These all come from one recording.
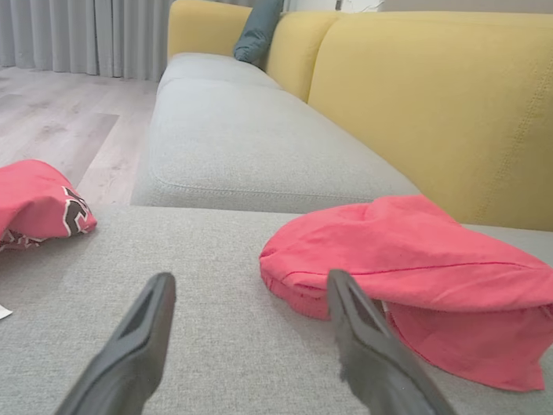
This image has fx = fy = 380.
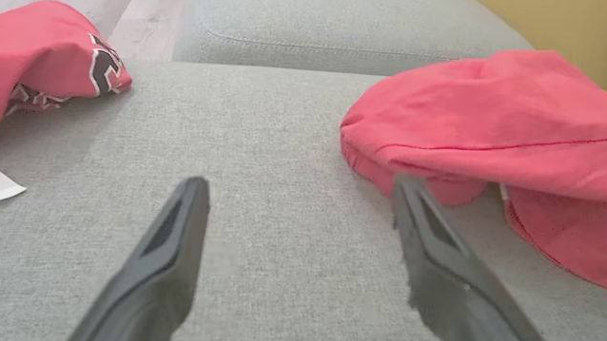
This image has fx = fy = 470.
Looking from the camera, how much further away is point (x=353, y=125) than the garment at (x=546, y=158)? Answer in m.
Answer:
0.050 meters.
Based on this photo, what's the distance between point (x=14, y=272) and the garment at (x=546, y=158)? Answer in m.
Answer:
My estimate is 0.265 meters.
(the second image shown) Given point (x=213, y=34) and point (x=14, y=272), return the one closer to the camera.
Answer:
That would be point (x=14, y=272).
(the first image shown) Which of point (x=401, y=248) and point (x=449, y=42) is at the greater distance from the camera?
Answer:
Probably point (x=449, y=42).
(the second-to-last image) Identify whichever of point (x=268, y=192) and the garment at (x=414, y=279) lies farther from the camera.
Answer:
That would be point (x=268, y=192).
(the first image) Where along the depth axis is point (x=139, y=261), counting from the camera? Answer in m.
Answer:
Maybe 0.334 meters.
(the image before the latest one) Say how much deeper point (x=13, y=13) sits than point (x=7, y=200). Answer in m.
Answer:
Roughly 2.879 meters farther from the camera.
